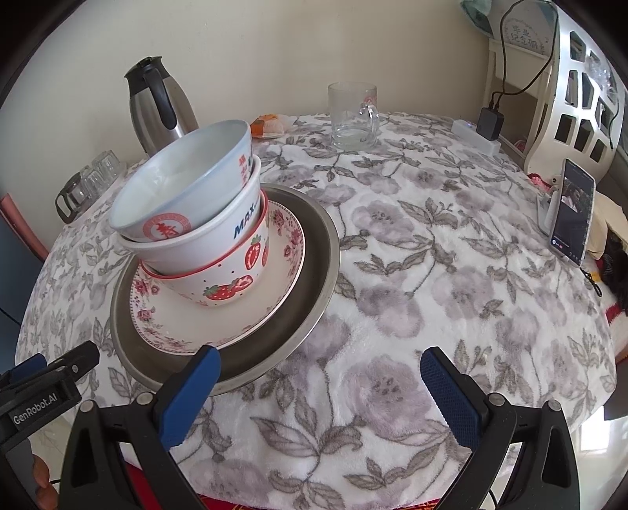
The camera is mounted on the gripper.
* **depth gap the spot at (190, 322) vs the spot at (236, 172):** 6.9 cm
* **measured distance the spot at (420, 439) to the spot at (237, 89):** 72.8 cm
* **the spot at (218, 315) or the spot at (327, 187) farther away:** The spot at (327, 187)
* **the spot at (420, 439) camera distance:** 14.7 cm
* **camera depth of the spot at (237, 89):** 44.5 cm
